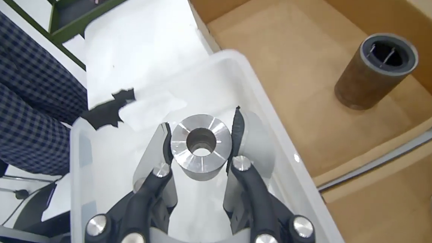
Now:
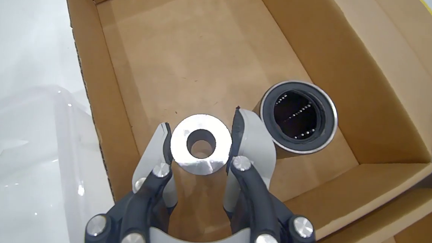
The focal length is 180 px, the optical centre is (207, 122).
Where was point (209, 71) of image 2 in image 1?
[296, 54]
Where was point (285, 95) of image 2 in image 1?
[374, 45]
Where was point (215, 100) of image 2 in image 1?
[306, 73]
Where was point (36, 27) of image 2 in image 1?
[158, 48]
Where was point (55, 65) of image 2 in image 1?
[178, 69]
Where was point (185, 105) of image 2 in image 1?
[283, 80]
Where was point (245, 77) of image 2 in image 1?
[326, 54]
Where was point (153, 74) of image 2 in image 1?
[254, 63]
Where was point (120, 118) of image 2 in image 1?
hidden
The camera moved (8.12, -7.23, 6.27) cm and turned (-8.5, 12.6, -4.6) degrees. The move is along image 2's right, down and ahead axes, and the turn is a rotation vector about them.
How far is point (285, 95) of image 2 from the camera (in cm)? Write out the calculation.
Same point in image 1: (374, 45)
Lens distortion: too large to triangulate
Depth by eye ≈ 12.3 cm
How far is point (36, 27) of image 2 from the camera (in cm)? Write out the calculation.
Same point in image 1: (158, 48)
Lens distortion: too large to triangulate
Depth by eye ≈ 23.1 cm
